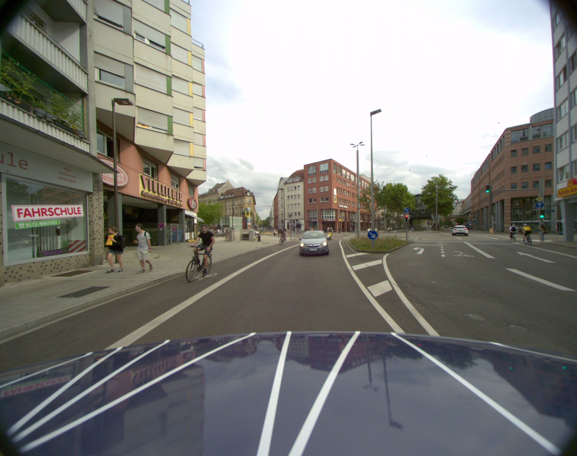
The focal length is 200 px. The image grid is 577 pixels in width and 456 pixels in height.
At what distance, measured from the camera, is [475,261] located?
9.58 metres

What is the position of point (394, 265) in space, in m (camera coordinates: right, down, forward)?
(4.61, 1.52, 8.88)

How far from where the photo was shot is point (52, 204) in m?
7.38

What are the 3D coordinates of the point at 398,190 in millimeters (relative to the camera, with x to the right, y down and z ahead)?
(33262, -12173, 61964)

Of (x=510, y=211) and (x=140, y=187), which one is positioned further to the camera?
(x=510, y=211)

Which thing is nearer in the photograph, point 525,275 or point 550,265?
point 525,275

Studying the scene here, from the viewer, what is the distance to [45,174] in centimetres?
633

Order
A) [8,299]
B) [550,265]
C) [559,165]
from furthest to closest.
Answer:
[559,165], [550,265], [8,299]

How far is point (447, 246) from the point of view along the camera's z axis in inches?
671

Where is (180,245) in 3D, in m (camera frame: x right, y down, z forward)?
(-10.51, 1.41, 19.55)

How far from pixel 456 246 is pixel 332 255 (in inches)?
470

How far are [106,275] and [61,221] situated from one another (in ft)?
7.80

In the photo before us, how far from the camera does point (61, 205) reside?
7728 millimetres

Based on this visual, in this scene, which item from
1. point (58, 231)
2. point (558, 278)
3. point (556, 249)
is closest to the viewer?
point (558, 278)

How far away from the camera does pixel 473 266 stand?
830cm

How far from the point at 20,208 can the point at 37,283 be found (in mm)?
2430

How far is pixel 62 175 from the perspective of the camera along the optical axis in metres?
6.84

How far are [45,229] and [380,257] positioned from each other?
45.0ft

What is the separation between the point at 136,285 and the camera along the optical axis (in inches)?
248

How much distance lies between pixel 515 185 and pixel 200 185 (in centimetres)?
6240

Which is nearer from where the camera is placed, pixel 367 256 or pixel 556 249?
pixel 367 256

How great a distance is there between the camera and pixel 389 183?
64.9m

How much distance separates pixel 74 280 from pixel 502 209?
64.8 m
